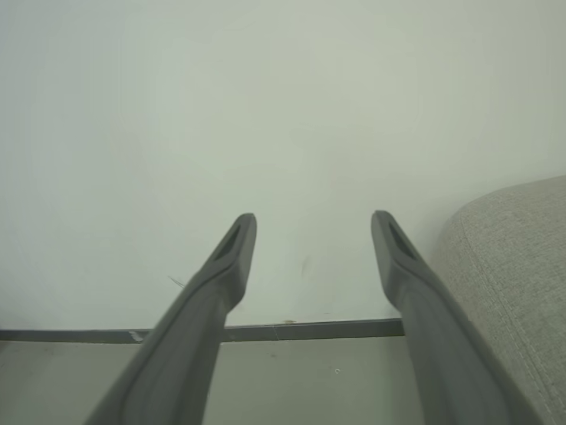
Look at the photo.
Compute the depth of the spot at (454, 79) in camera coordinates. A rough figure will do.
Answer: 0.29 meters
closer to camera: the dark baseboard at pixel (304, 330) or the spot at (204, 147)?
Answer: the spot at (204, 147)
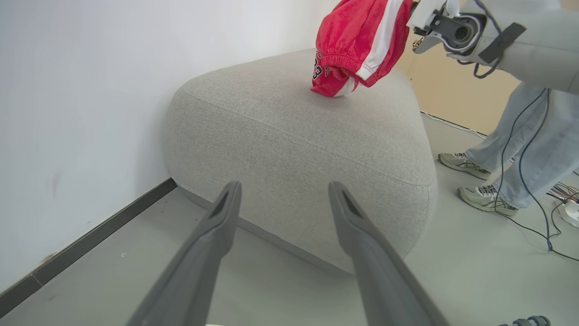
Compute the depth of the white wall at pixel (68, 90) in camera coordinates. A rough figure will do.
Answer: 0.31 meters
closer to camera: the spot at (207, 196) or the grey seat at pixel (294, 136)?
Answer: the grey seat at pixel (294, 136)
